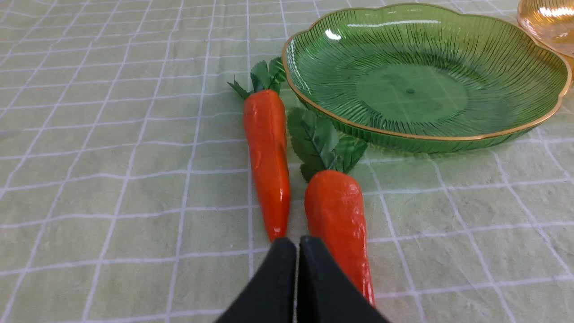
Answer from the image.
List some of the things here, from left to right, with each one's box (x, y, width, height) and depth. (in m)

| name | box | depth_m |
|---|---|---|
| red carrot | [228, 58, 63, 183] | 0.298 |
| green oval plate | [283, 4, 288, 149] | 0.407 |
| red carrot | [288, 110, 87, 196] | 0.243 |

